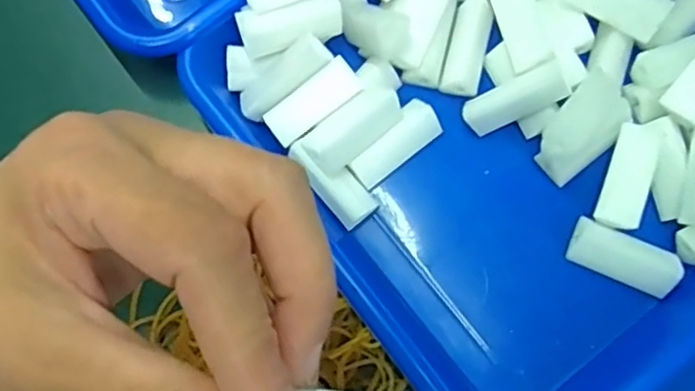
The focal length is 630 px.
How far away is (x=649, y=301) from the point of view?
280mm

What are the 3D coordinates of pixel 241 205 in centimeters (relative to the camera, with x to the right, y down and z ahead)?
(-2.4, 0.2, 14.4)

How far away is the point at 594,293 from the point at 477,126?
92mm

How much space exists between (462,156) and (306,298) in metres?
0.172

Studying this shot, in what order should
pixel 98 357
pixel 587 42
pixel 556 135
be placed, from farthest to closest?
pixel 587 42 → pixel 556 135 → pixel 98 357

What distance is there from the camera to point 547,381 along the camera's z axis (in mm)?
274

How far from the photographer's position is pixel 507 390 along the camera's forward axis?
27.5cm

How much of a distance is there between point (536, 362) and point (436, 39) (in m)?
0.153

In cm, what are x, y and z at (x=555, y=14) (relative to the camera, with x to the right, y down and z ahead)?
(9.8, -8.5, 29.5)

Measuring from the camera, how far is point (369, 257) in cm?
29.2

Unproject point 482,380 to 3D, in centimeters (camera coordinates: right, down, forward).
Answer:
(6.0, 8.2, 27.9)

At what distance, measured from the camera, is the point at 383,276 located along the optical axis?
292mm

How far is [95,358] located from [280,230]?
0.051 m

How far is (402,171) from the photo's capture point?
294 millimetres

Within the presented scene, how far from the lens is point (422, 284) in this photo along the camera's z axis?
0.289 m

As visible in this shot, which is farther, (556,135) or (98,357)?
(556,135)

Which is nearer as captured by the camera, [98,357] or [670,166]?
[98,357]

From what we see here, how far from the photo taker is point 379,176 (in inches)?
11.45

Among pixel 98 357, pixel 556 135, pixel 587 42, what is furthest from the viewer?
pixel 587 42

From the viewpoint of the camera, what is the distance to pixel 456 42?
303 millimetres

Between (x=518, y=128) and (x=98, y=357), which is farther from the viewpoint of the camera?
(x=518, y=128)

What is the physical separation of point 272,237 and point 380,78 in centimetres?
16.1

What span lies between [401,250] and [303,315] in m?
0.152
